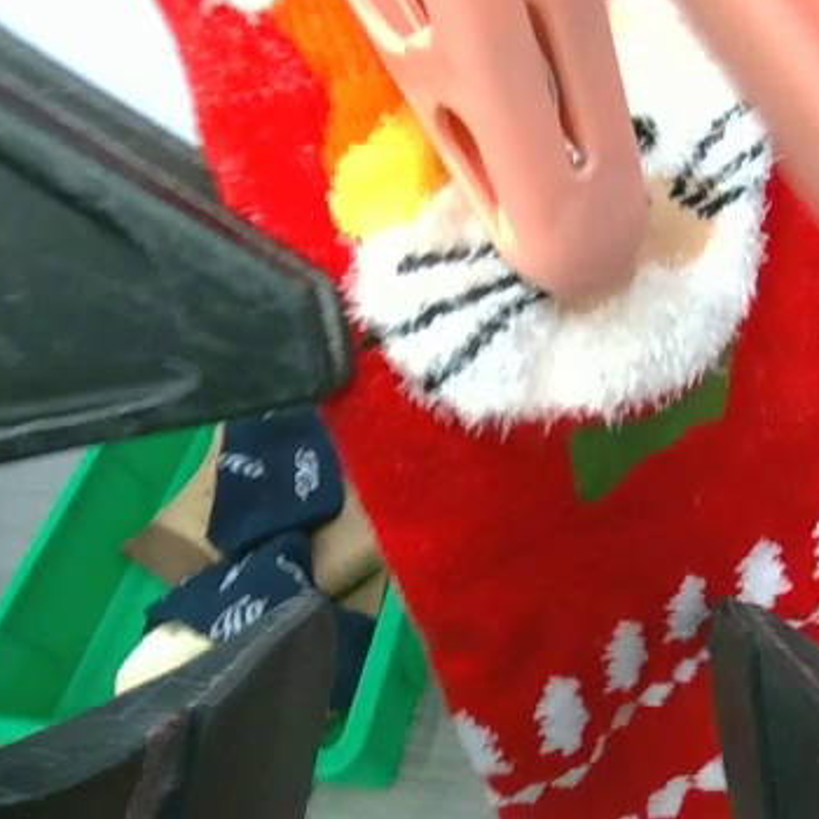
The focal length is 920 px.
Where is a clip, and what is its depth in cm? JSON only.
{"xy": [501, 62], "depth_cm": 8.1}
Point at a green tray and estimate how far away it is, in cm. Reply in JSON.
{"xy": [54, 642], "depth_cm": 51.3}
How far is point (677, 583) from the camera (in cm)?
13.3
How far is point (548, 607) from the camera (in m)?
0.123
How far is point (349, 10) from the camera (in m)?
0.086
